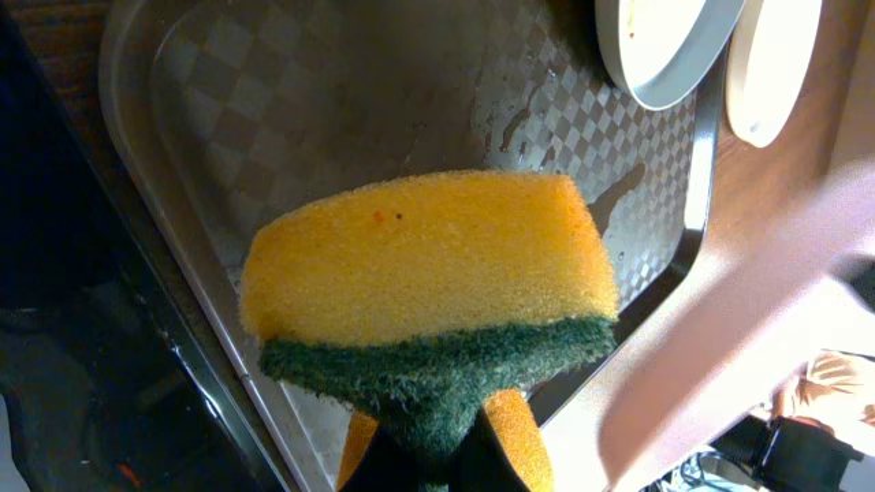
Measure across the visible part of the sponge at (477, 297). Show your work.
Real span ≈ 5.7 cm
Edges: (287, 379), (601, 245)
Span in pixels = sqrt((601 - 287)^2 + (379 - 245)^2) = 341 px
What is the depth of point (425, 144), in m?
0.204
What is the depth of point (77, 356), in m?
0.137
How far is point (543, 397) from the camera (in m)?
0.331
